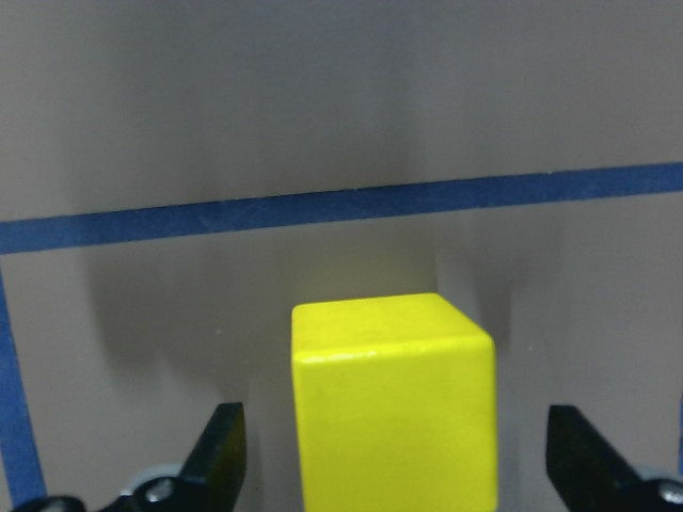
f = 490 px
### Quick one: depth of the spot at x=249, y=234?
a: 29 cm
b: 16 cm
c: 8 cm
d: 5 cm
b

### What is the direct line distance between the spot at x=559, y=363 and the spot at x=351, y=113?
a: 6 cm
b: 21 cm
c: 11 cm
c

### What's the depth to the spot at x=160, y=267?
a: 29 cm
b: 16 cm
c: 100 cm
d: 54 cm
b

### The spot at x=89, y=360 — depth?
a: 68 cm
b: 16 cm
c: 33 cm
d: 140 cm
b

### What's the distance from my viewpoint to the spot at x=559, y=363?
a: 9 cm
b: 18 cm
b

### Would you say the spot at x=351, y=113 lies more than 34 cm from where the camera is?
a: Yes
b: No
b

### distance camera the spot at x=189, y=214
a: 10 cm
b: 16 cm
b

